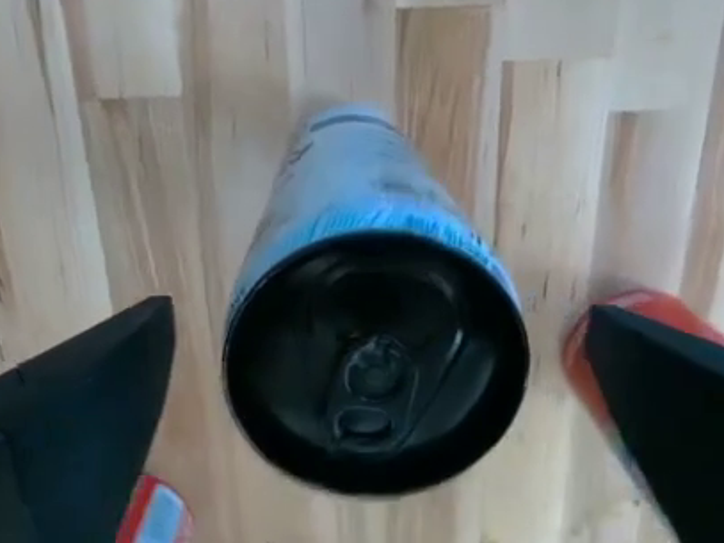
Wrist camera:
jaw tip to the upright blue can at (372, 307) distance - 1cm.
